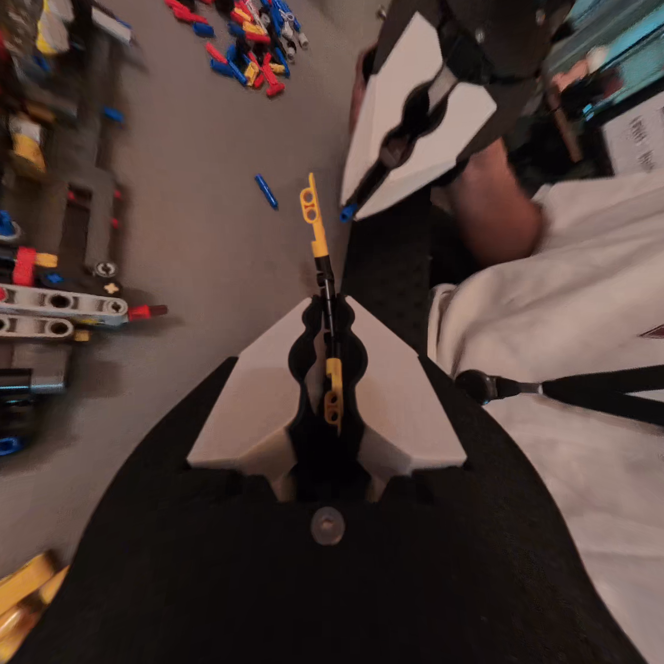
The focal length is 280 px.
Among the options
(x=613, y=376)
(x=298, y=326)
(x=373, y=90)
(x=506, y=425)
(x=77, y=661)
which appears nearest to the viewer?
(x=77, y=661)

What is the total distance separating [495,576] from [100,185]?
7.65 inches

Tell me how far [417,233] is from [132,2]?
0.264m

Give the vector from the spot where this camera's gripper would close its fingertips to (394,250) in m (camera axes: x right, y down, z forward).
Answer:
(0.057, -0.060, 0.103)

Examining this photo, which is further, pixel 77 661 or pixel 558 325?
pixel 558 325

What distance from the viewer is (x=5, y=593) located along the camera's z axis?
89mm

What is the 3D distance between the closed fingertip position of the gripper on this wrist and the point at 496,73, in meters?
0.157

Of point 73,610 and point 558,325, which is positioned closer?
point 73,610

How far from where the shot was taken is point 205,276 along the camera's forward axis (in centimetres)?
16.3

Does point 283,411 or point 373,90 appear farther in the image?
point 373,90

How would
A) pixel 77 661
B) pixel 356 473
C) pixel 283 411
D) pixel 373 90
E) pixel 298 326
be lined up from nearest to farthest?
pixel 77 661 < pixel 283 411 < pixel 298 326 < pixel 373 90 < pixel 356 473

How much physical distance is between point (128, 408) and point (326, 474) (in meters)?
0.110

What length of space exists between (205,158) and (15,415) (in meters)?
0.167

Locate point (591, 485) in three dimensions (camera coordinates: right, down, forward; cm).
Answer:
(17.5, 10.3, 18.8)

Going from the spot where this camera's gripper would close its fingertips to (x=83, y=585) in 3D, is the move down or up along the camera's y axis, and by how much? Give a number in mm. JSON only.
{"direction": "down", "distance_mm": 56}

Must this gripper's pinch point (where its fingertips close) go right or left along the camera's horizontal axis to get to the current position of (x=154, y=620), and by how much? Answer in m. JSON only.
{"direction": "left", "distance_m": 0.025}

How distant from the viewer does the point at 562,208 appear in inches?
12.68

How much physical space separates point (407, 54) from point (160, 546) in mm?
216

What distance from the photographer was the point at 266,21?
238 mm

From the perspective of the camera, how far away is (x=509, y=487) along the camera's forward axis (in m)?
0.059

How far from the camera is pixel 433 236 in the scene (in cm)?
38.3

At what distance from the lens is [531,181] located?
2845 mm

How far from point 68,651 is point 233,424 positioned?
41mm

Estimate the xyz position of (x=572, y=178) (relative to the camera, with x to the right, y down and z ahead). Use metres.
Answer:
(2.047, -1.307, 2.374)

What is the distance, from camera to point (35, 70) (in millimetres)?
110

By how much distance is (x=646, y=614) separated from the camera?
15.7 cm

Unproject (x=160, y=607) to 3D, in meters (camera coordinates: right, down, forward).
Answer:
(-0.025, 0.040, 0.041)
